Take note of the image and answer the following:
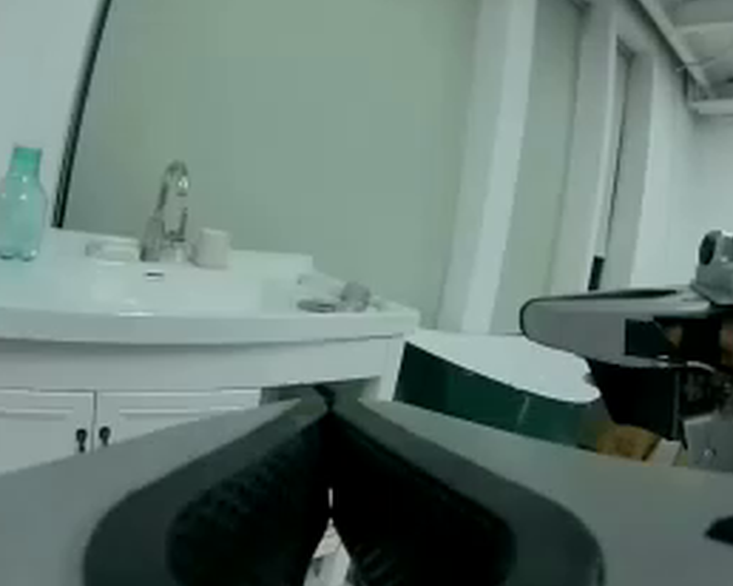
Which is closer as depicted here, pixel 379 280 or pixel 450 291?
pixel 379 280

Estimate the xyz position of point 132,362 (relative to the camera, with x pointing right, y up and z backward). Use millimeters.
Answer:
(-369, -124, -640)

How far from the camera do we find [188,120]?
1137 mm

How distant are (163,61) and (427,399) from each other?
1249 mm

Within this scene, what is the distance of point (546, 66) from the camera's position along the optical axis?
2219mm

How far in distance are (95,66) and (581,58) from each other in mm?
2834

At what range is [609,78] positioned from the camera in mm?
2373

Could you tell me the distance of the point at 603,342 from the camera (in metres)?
0.197

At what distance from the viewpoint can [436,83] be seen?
171.0 cm

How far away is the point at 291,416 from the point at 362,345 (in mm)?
828

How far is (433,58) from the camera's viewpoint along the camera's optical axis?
1.667 metres

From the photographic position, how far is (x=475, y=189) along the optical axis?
1.892m

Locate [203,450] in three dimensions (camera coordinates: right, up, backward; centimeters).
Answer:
(-3.2, -3.3, -8.4)

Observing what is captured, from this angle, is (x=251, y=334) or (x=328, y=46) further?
(x=328, y=46)

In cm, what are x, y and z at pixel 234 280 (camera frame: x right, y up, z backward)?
(-31.7, 2.4, -101.0)

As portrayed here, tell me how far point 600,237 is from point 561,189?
82.1 cm

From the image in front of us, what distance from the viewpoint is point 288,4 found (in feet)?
3.973

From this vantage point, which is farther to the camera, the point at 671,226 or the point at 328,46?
the point at 671,226

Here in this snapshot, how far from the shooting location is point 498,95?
1.782 metres

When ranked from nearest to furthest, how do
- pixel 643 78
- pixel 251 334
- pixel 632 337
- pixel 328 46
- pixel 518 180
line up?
pixel 632 337
pixel 251 334
pixel 328 46
pixel 518 180
pixel 643 78

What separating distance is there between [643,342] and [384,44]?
164.2 centimetres

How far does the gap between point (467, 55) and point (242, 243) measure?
137.7 centimetres

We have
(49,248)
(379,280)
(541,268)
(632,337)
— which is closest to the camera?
(632,337)
